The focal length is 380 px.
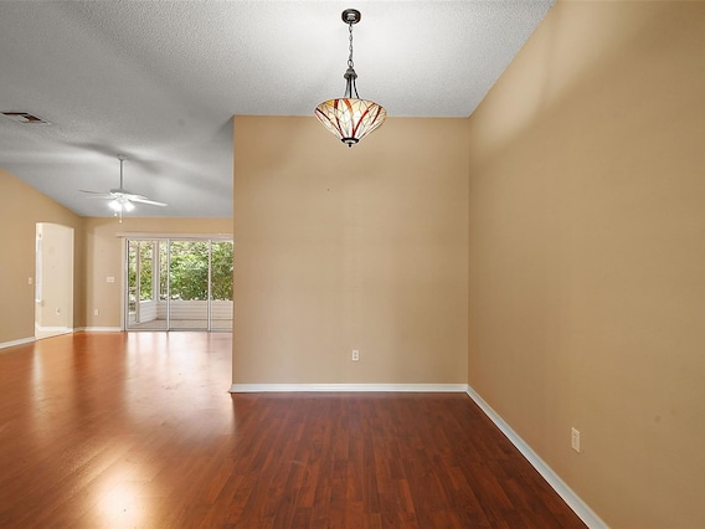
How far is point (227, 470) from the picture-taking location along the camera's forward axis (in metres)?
2.52

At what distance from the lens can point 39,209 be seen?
7.00 metres

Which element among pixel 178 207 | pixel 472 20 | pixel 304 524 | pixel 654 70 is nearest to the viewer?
pixel 654 70

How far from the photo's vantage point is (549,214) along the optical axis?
2436 mm

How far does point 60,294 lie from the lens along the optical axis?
8.21m

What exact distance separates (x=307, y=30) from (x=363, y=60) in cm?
55

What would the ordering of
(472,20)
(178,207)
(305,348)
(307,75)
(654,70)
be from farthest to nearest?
(178,207)
(305,348)
(307,75)
(472,20)
(654,70)

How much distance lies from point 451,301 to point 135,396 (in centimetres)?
355

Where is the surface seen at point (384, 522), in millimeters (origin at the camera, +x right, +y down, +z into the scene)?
(168, 1363, 1982)

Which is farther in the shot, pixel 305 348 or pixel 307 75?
pixel 305 348

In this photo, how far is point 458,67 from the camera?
314 centimetres

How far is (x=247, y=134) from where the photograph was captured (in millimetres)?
4189

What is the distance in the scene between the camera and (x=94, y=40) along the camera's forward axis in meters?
2.80

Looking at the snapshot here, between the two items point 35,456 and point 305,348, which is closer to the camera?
point 35,456

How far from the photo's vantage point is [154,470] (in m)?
2.54

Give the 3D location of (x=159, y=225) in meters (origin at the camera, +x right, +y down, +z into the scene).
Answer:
(-4.27, -0.86, 8.35)

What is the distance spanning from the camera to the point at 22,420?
3370 mm

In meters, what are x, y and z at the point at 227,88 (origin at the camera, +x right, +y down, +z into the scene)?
(-1.16, -1.63, 3.51)

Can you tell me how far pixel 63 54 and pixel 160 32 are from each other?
0.92 m

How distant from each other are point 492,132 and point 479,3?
1.28m

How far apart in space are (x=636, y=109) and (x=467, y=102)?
2.32 metres

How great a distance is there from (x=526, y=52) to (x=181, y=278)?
25.9 feet

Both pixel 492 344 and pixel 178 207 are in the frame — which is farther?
pixel 178 207
